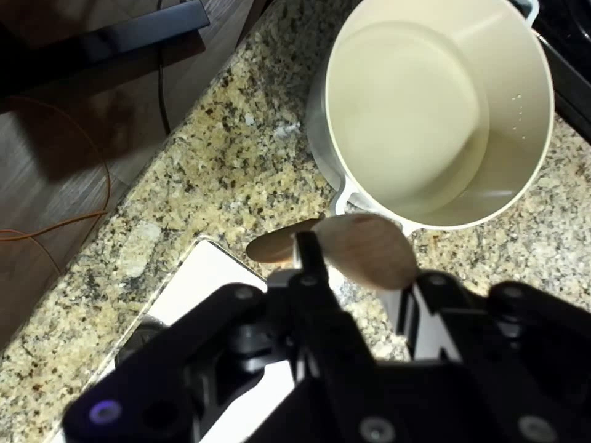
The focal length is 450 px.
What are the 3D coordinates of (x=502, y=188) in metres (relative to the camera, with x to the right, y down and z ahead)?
(0.216, -0.035, 0.489)

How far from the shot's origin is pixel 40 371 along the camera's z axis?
444mm

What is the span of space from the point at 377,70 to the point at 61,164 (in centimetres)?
100.2

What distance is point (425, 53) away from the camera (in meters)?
0.539

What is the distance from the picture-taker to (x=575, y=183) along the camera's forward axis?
2.043ft

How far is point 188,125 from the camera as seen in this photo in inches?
18.95

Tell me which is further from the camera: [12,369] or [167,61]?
[167,61]

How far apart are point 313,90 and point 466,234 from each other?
268 mm

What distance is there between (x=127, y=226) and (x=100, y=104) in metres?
0.912

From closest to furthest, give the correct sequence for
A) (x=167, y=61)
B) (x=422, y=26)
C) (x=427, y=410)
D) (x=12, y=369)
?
(x=427, y=410), (x=12, y=369), (x=422, y=26), (x=167, y=61)

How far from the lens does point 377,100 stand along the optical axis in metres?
0.528

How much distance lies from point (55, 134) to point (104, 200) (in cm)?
21.9

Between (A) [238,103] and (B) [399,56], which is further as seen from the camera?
(B) [399,56]

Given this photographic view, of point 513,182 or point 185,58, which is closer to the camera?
point 513,182

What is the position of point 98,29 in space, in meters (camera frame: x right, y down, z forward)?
(-0.517, -0.504, 1.155)

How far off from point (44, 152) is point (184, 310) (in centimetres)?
94.4

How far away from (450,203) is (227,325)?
0.467 metres

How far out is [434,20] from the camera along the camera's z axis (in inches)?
19.95

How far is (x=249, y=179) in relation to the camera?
1.640 feet

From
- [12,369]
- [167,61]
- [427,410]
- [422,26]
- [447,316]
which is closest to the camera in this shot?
[427,410]

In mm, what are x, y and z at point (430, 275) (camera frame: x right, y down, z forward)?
(41, 16, 139)

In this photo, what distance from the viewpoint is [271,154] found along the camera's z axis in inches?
19.96

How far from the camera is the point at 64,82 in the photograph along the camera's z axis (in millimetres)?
1205
